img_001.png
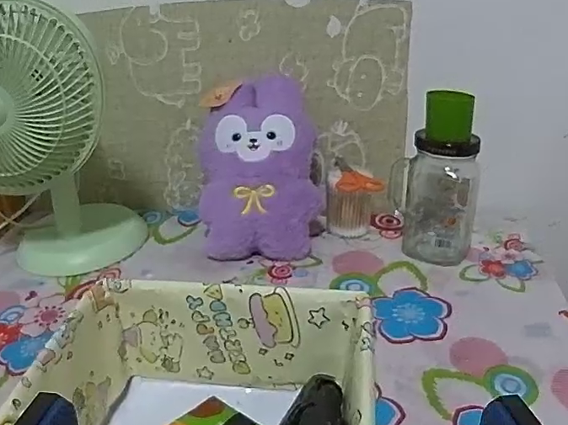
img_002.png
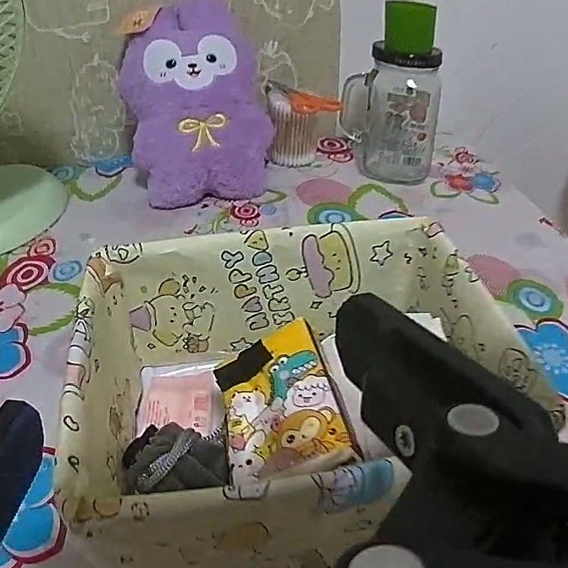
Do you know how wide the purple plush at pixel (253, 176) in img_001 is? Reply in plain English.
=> I'd estimate 12.9 centimetres.
